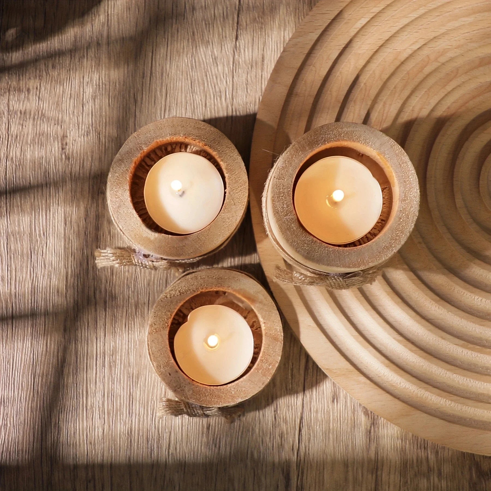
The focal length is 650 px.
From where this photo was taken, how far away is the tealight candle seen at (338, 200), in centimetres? about 28.7 cm
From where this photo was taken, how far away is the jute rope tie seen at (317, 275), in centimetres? about 28.0 cm
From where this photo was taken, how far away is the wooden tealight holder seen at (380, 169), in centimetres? about 28.4 cm
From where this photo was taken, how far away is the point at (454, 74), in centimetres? about 30.7 cm
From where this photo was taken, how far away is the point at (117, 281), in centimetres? about 34.0 cm
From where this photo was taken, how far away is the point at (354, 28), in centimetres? about 30.7 cm
